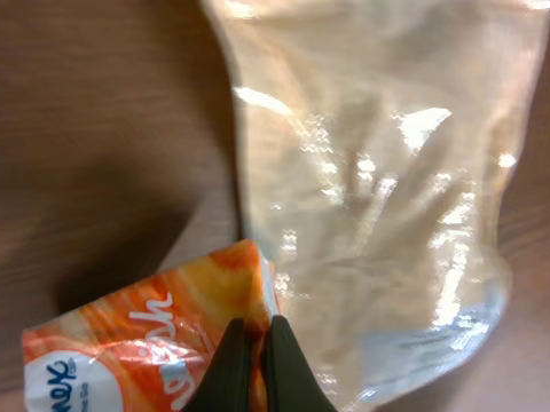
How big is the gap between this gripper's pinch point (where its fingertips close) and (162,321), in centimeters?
2.6

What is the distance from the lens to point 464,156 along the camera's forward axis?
0.613 feet

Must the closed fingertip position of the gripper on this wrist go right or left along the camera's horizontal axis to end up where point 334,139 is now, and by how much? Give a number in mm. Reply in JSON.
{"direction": "right", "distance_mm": 28}

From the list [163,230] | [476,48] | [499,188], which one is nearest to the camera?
[163,230]

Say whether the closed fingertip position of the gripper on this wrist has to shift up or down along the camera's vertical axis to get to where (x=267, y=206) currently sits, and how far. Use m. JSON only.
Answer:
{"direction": "up", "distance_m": 0.034}

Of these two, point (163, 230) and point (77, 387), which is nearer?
point (77, 387)

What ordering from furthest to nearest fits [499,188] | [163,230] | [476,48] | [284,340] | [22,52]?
[499,188], [476,48], [163,230], [22,52], [284,340]

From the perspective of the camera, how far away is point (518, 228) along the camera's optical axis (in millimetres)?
222

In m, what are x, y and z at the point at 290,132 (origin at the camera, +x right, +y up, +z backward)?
(0.006, 0.028, -0.141)

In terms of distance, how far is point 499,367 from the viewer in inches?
9.96

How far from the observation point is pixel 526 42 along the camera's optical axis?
189 mm

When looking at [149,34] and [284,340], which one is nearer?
[284,340]

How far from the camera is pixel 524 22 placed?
0.605 ft

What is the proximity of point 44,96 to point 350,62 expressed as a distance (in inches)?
4.23

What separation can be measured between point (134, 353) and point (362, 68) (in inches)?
5.09

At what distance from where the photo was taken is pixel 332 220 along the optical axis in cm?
15.4

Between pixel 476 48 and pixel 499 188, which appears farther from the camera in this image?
pixel 499 188

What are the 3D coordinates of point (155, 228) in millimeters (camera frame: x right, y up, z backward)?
(-42, -8, -128)

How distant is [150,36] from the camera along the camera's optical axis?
114 mm

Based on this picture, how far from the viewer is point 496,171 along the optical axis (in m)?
0.200

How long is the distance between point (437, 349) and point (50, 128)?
8.62 inches

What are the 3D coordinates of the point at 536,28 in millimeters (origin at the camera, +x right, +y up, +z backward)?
(131, 89, -190)

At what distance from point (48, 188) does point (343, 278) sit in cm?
11.7

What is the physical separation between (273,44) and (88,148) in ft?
0.233

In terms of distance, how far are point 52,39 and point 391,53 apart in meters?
0.123

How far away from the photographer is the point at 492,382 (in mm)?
254

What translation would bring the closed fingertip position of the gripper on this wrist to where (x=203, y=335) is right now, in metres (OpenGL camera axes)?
(-0.015, 0.000, -0.002)
